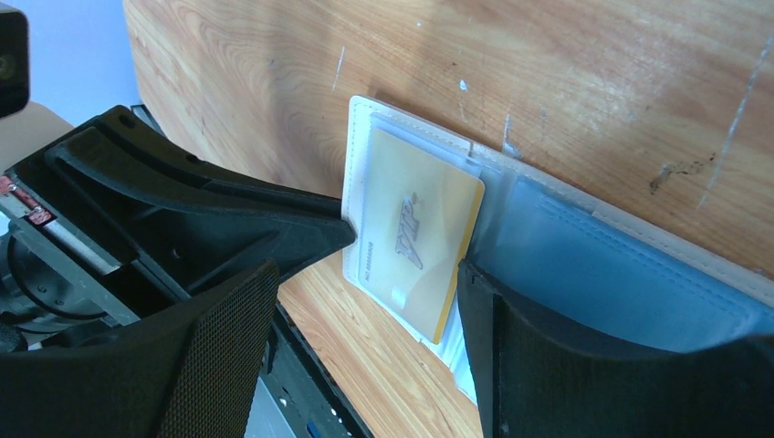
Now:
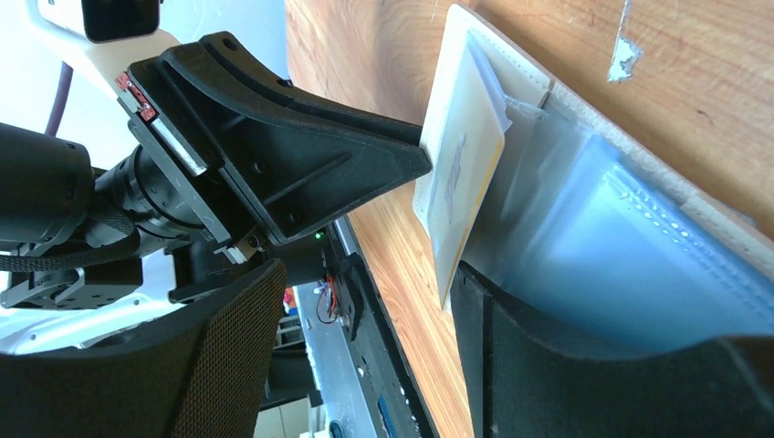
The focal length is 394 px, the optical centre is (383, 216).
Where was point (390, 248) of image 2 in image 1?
[304, 284]
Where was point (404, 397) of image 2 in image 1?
[336, 417]
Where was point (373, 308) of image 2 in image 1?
[289, 340]
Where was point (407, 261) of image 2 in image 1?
[327, 296]
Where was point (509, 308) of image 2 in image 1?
on the gripper
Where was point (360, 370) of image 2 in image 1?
[283, 401]
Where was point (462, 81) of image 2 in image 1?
[378, 158]
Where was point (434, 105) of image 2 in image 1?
[349, 171]
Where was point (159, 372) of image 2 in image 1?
on the gripper
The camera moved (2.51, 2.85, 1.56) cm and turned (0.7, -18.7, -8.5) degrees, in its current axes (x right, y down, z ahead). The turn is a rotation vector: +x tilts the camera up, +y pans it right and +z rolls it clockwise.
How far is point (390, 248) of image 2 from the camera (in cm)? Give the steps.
Match in image 1: (304, 284)
Lens distortion: small
With the camera's turn undone = (304, 284) rotated by (-0.7, 18.7, 8.5) degrees = (424, 285)
Parallax in y = 285 - 248 = 37 px
Pixels from centre = 285 - 216 = 69 px
Depth = (focal length · move down - pixels from centre · move ahead) / parallax = (394 · 2.85 - 69 · 1.56) / 37 = (1122.9 - 107.64) / 37 = 1015.26 / 37 = 27.4 cm
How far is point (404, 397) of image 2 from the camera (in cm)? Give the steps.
Match in image 1: (336, 417)
Lens distortion: small
With the camera's turn undone = (336, 417) rotated by (-0.7, 18.7, 8.5) degrees = (435, 424)
Parallax in x = 435 - 404 = 31 px
Pixels from centre = 435 - 383 = 52 px
Depth = (focal length · move right - pixels from centre · move ahead) / parallax = (394 · 2.51 - 52 · 1.56) / 31 = (988.94 - 81.12) / 31 = 907.82 / 31 = 29.3 cm
